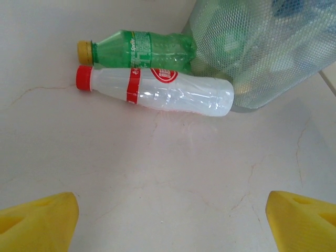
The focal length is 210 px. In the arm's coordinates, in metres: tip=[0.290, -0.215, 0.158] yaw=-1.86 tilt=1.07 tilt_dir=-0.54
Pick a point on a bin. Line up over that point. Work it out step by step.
Bin: at (263, 52)
Spot straight below the gripper: (113, 231)
Offset right in the picture ≈ 0.136 m
Offset up in the picture ≈ 0.195 m
Picture right, in the arm's axes = (cos(yaw), sin(yaw)) = (cos(-1.86), sin(-1.86)) = (-0.285, -0.958)
Picture up, in the arm's axes = (-sin(yaw), cos(yaw)) = (0.958, -0.285)
Move = offset right × picture right + offset up × picture up = 0.136 × (-0.285, -0.958) + 0.195 × (0.958, -0.285) = (0.148, -0.186) m
Target = tip + move = (0.290, -0.215) + (0.148, -0.186) = (0.438, -0.401) m
Length of the move = √(0.148² + (-0.186)²) = 0.238 m
Lined up already (within 0.02 m)? 0.238 ≥ 0.02, so no
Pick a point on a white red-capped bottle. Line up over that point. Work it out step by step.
White red-capped bottle: at (168, 94)
Spot straight below the gripper: (113, 231)
Offset right in the picture ≈ 0.038 m
Offset up in the picture ≈ 0.151 m
Picture right, in the arm's axes = (cos(yaw), sin(yaw)) = (cos(-1.86), sin(-1.86)) = (-0.285, -0.958)
Picture up, in the arm's axes = (-sin(yaw), cos(yaw)) = (0.958, -0.285)
Move = offset right × picture right + offset up × picture up = 0.038 × (-0.285, -0.958) + 0.151 × (0.958, -0.285) = (0.134, -0.079) m
Target = tip + move = (0.290, -0.215) + (0.134, -0.079) = (0.424, -0.294) m
Length of the move = √(0.134² + (-0.079)²) = 0.156 m
Lined up already (within 0.02 m)? 0.156 ≥ 0.02, so no
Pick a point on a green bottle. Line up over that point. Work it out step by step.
Green bottle: at (147, 48)
Spot straight below the gripper: (113, 231)
Offset right in the picture ≈ 0.003 m
Offset up in the picture ≈ 0.207 m
Picture right, in the arm's axes = (cos(yaw), sin(yaw)) = (cos(-1.86), sin(-1.86)) = (-0.285, -0.958)
Picture up, in the arm's axes = (-sin(yaw), cos(yaw)) = (0.958, -0.285)
Move = offset right × picture right + offset up × picture up = 0.003 × (-0.285, -0.958) + 0.207 × (0.958, -0.285) = (0.197, -0.062) m
Target = tip + move = (0.290, -0.215) + (0.197, -0.062) = (0.487, -0.277) m
Length of the move = √(0.197² + (-0.062)²) = 0.207 m
Lined up already (within 0.02 m)? 0.207 ≥ 0.02, so no
